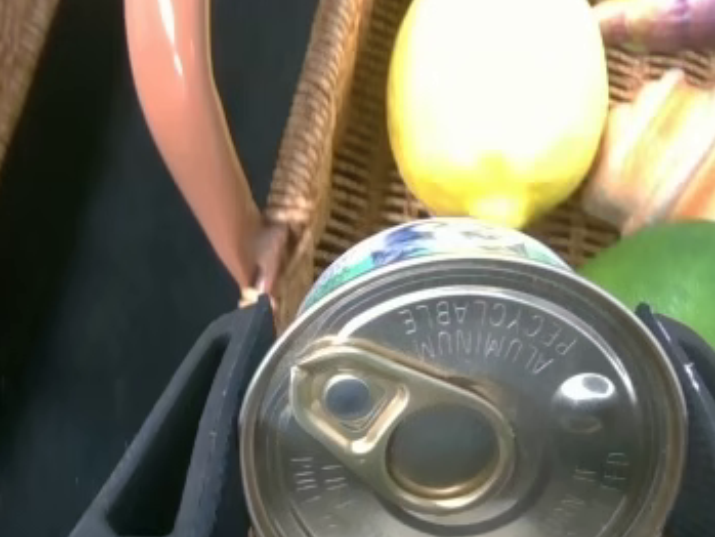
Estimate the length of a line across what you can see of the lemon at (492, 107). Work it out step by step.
Physical span ≈ 6.0 cm
Opposite edges: (388, 107), (607, 107)
Span in the image = 607 - 388 = 219 px
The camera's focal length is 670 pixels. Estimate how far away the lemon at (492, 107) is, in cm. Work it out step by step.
Depth = focal length * physical span / span in the image = 670 * 6.0 / 219 = 18.4 cm
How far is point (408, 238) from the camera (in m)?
0.11
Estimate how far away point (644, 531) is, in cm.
10.8
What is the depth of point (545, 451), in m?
0.10
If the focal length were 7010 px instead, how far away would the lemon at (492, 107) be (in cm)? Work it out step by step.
Depth = focal length * physical span / span in the image = 7010 * 6.0 / 219 = 192.1 cm
